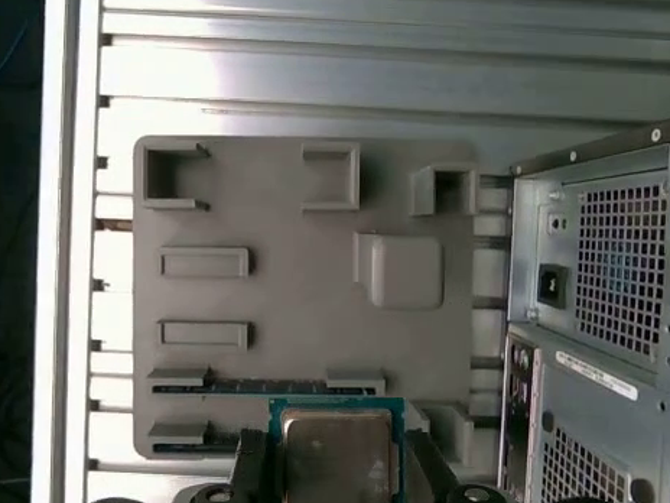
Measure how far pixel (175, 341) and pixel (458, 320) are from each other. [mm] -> 181 mm
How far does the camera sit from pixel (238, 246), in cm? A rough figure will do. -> 35 cm
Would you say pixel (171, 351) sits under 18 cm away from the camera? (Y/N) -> N
